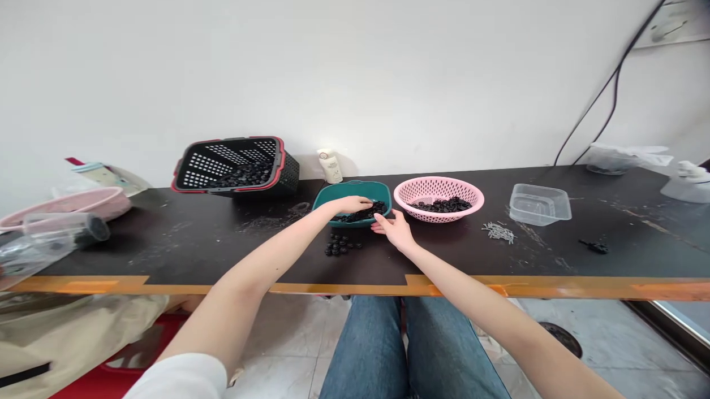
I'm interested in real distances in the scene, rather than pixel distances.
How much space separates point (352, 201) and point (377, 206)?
0.131m

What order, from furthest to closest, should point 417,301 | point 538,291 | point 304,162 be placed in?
point 304,162 → point 417,301 → point 538,291

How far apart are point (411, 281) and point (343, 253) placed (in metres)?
0.178

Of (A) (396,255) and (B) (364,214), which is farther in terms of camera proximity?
(B) (364,214)

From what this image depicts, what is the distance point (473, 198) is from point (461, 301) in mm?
333

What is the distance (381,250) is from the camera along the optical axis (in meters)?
0.430

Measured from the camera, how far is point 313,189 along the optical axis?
2.513 ft

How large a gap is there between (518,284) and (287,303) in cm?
116.3

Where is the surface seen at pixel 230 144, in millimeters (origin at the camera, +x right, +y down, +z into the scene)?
(-440, -260, 688)

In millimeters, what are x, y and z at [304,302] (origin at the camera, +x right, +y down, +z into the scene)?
(-285, 786, 1049)

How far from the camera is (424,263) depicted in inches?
13.30

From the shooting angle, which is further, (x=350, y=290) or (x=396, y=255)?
(x=396, y=255)

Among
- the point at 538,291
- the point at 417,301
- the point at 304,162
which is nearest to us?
the point at 538,291

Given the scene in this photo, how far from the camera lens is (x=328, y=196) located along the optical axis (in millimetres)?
542

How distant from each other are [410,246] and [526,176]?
2.460 feet

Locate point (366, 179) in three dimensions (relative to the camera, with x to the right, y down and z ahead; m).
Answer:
(0.056, -0.125, 0.840)

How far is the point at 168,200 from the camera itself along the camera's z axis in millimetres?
875

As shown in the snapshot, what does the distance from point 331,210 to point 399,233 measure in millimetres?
160

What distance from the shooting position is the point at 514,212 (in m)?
0.453

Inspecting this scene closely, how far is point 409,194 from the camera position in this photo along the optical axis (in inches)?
22.84

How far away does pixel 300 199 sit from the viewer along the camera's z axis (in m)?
0.706

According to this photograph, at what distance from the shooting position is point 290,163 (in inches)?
26.77
